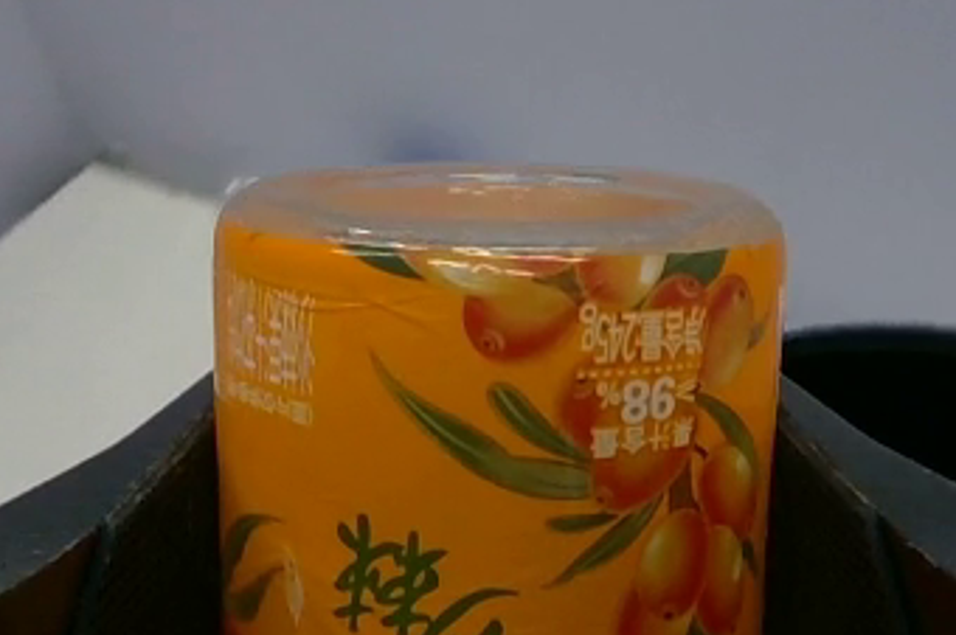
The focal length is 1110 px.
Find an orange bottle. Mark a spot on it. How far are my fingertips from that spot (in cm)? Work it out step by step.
Where the fingertips would meet: at (495, 361), depth ≈ 14.9 cm
Orange bottle: at (499, 377), depth ≈ 9.8 cm
Forward = object depth − fingertip depth = 9.8 − 14.9 = -5.1 cm
Right of the fingertips ≈ 0.1 cm
Down from the fingertips ≈ -0.5 cm
Straight-line distance = √(forward² + right² + down²) = √((-5.1)² + 0.1² + (-0.5)²) = 5.1 cm
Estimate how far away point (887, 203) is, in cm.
59.6
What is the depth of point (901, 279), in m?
0.621
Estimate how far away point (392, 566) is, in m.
0.082
